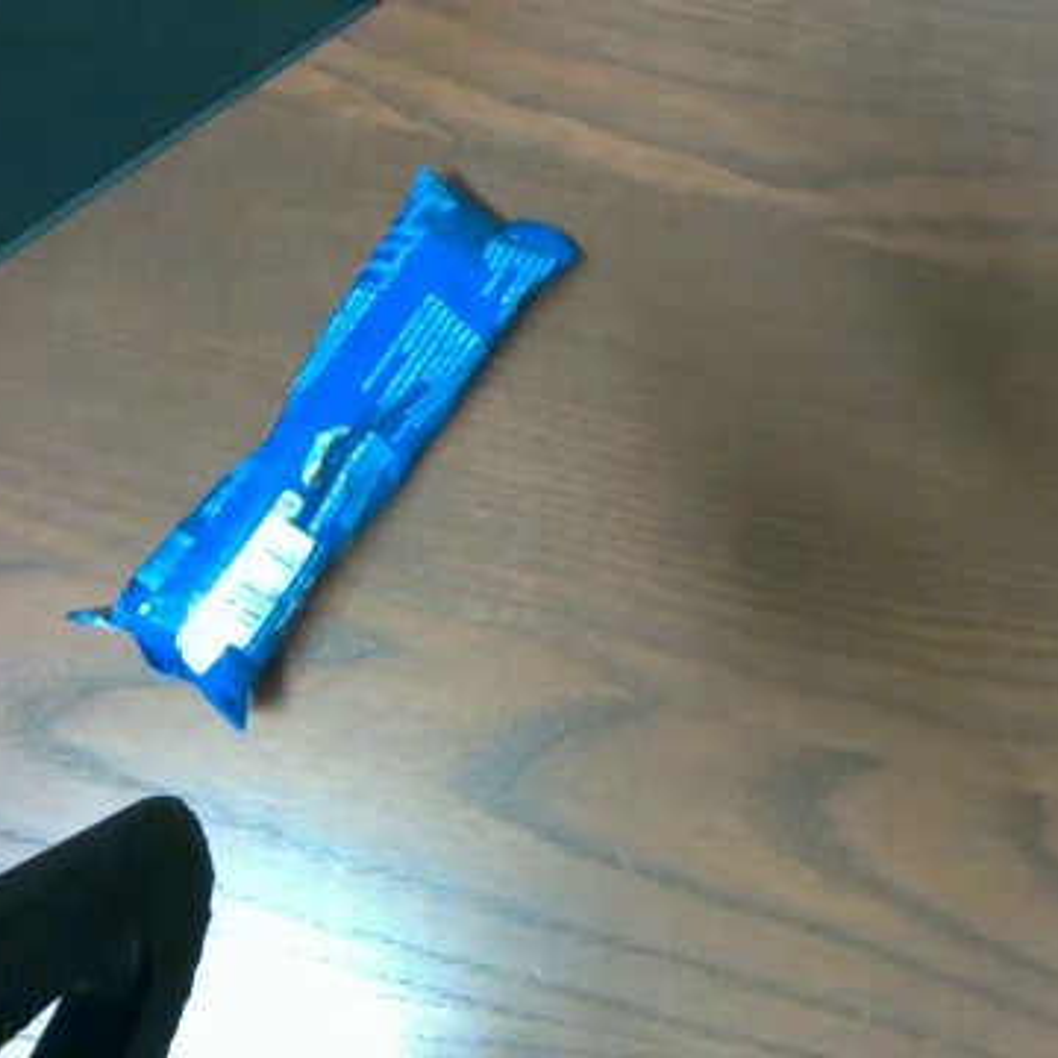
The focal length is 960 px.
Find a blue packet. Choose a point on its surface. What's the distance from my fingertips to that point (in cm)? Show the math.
Where the fingertips would meet: at (647, 874), depth ≈ 9.5 cm
Blue packet: at (454, 274), depth ≈ 28.5 cm
Forward = object depth - fingertip depth = 28.5 - 9.5 = 19.0 cm
Right of the fingertips ≈ -5.8 cm
Down from the fingertips ≈ -10.9 cm
Distance = √(forward² + right² + down²) = √(19.0² + (-5.8)² + (-10.9)²) = 22.7 cm
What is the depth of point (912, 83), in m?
0.367
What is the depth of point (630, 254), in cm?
34.0
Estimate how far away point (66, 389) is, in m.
0.311
